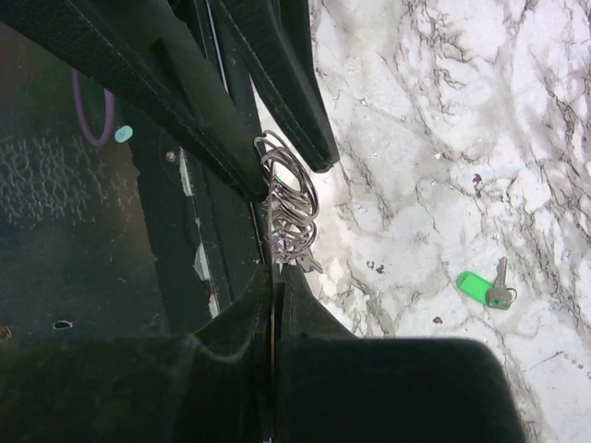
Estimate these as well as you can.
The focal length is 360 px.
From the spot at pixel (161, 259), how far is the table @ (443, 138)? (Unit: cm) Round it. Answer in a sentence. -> The segment joining the spot at pixel (161, 259) and the table @ (443, 138) has a length of 34 centimetres.
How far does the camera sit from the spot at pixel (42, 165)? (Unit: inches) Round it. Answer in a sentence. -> Measured from the camera, the spot at pixel (42, 165) is 17 inches away.
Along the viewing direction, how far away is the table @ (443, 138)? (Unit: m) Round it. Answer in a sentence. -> From the lens, the table @ (443, 138) is about 0.37 metres away.
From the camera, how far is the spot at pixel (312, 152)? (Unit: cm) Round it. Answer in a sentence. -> The estimated depth of the spot at pixel (312, 152) from the camera is 10 centimetres.
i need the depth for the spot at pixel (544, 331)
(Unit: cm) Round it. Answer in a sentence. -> The camera is separated from the spot at pixel (544, 331) by 36 centimetres.
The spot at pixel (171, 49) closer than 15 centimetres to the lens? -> Yes
